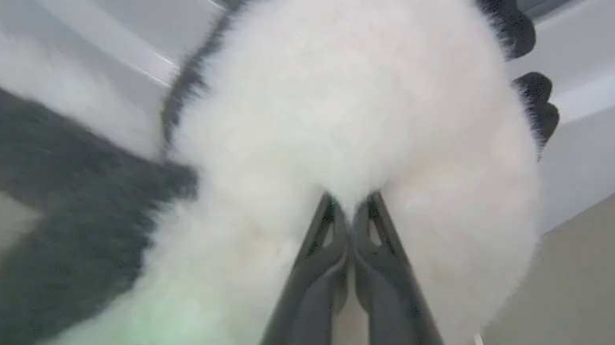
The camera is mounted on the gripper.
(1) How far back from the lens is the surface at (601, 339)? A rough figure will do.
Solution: 0.56 metres.
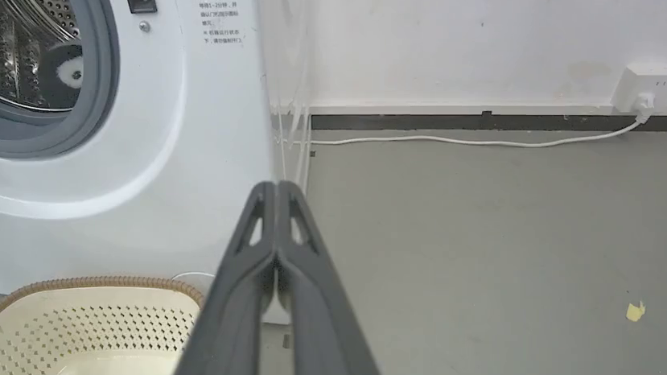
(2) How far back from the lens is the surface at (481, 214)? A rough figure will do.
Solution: 0.78 metres.
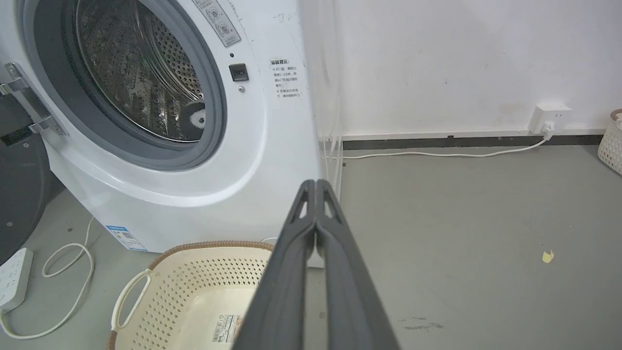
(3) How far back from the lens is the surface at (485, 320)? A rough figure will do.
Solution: 0.46 metres.
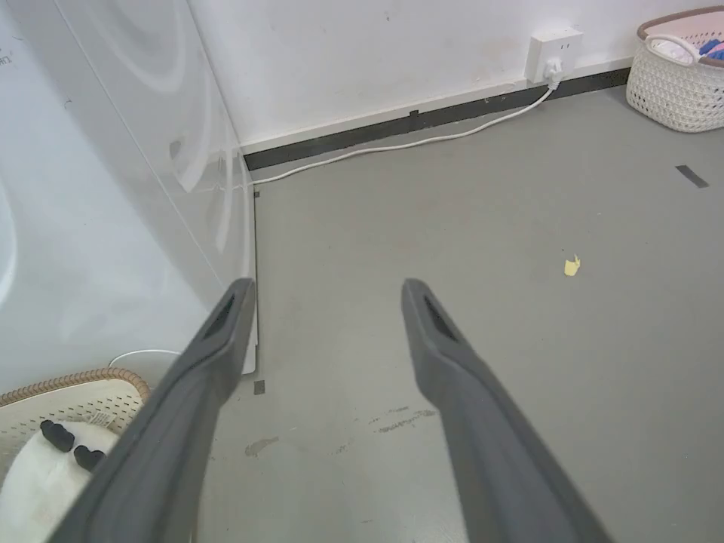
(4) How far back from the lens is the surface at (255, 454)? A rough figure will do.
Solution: 0.46 metres.
